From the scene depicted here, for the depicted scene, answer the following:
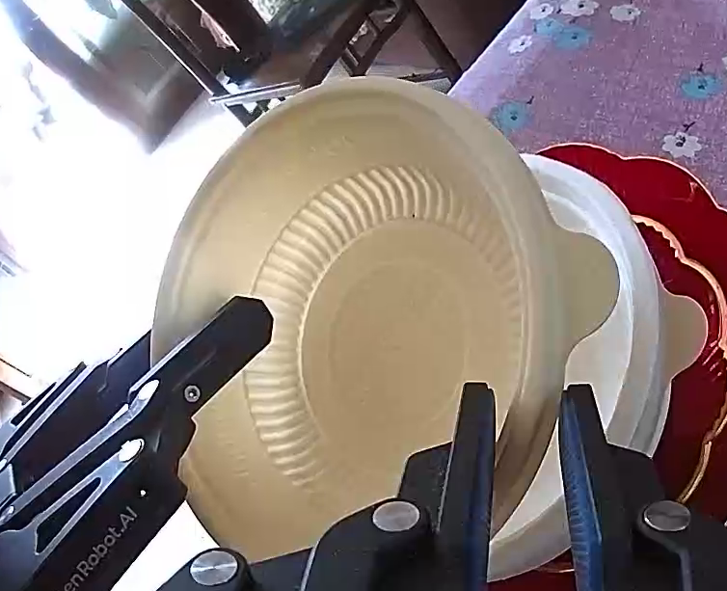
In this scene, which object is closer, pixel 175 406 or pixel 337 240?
pixel 175 406

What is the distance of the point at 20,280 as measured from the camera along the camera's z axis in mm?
2780

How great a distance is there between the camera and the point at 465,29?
1415 millimetres

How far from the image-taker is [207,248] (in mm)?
199

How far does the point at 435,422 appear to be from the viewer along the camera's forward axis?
0.172 metres

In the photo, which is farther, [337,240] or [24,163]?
[24,163]

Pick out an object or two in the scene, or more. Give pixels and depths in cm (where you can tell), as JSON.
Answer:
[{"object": "white tabbed bowl", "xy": [621, 341]}, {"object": "scalloped red plate", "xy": [726, 274], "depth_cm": 19.3}]

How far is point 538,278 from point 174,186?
2574mm

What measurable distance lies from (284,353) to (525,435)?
0.348 ft

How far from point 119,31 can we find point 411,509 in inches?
125.77

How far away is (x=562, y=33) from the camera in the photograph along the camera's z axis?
1.155 ft

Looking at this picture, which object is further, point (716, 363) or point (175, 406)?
point (716, 363)

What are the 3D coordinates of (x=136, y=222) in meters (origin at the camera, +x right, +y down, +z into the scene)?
(-1.053, -0.306, 2.557)

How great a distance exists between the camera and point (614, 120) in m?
0.301

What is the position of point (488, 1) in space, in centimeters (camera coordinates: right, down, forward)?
(29.6, -76.6, 138.2)

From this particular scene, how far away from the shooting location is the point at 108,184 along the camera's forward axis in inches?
118.44

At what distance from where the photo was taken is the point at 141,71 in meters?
2.825

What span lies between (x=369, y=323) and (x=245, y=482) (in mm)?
69
